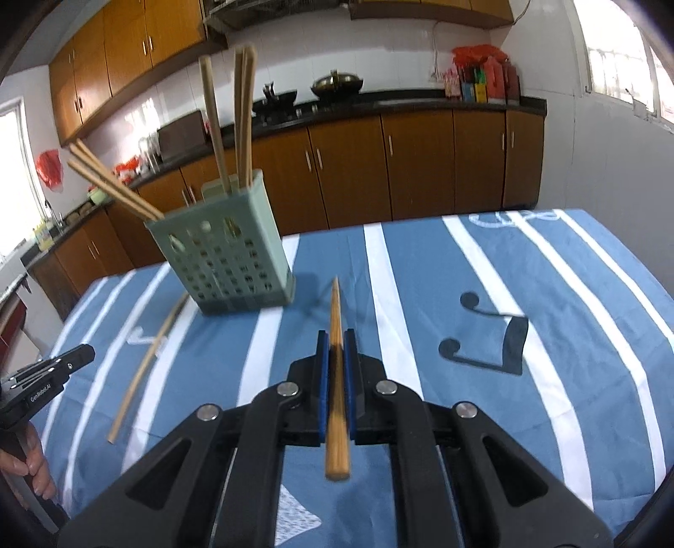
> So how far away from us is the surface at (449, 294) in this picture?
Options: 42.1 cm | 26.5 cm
26.5 cm
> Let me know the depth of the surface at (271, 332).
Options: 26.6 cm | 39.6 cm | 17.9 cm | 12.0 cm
26.6 cm
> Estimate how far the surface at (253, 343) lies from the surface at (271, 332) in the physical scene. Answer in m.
0.022 m.
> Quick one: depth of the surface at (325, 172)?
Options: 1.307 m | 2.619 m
1.307 m
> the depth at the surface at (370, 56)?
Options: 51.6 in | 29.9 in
51.6 in
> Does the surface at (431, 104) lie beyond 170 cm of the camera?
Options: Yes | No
No
